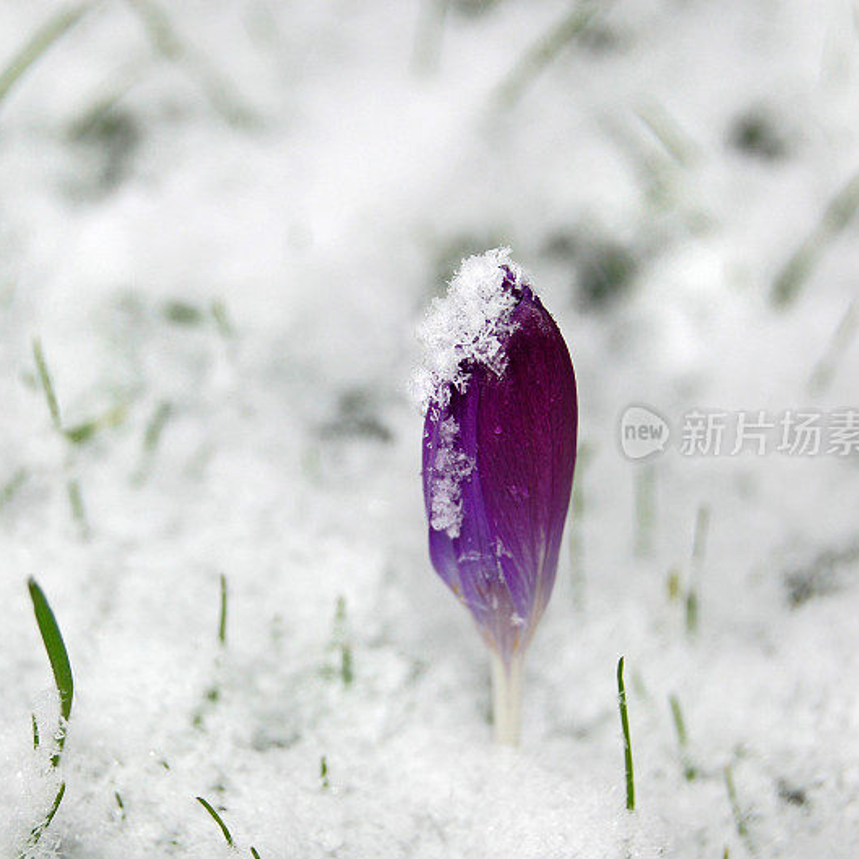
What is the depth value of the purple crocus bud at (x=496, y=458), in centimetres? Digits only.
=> 12.5
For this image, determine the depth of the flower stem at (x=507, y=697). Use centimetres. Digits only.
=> 14.3
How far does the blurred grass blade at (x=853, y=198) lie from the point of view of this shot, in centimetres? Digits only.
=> 19.7
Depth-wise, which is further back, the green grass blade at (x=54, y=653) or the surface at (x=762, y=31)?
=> surface at (x=762, y=31)
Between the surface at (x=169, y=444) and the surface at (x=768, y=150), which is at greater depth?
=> surface at (x=768, y=150)
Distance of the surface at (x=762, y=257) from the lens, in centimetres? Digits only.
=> 19.7
